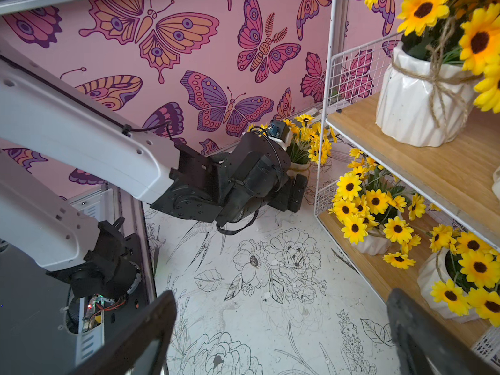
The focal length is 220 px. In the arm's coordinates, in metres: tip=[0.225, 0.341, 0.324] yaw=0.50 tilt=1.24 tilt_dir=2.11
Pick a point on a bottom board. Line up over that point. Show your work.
Bottom board: at (387, 274)
Spot straight below the gripper: (304, 374)
Gap right in the image ≈ 0.158 m
Gap up in the image ≈ 0.127 m
Image right, in the arm's axes = (cos(yaw), sin(yaw)) = (cos(0.50), sin(0.50)) = (0.878, 0.479)
Image up, in the arm's axes = (-sin(yaw), cos(yaw)) = (-0.479, 0.878)
Move = gap right × image right + gap up × image up = 0.158 × (0.878, 0.479) + 0.127 × (-0.479, 0.878) = (0.078, 0.187) m
Goal = tip + move = (0.225, 0.341) + (0.078, 0.187) = (0.303, 0.528) m
Length of the move = √(0.078² + 0.187²) = 0.203 m
Lined up before the move (within 0.02 m)? 0.203 ≥ 0.02, so no
